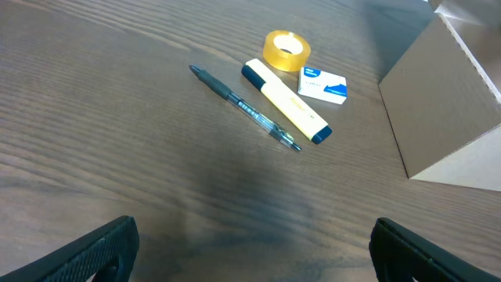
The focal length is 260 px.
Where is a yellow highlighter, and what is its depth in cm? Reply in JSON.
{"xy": [293, 106], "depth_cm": 25.5}
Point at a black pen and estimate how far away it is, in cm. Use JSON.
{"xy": [220, 88], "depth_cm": 25.5}
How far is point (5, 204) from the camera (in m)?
0.170
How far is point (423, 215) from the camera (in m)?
0.234
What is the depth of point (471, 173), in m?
0.236
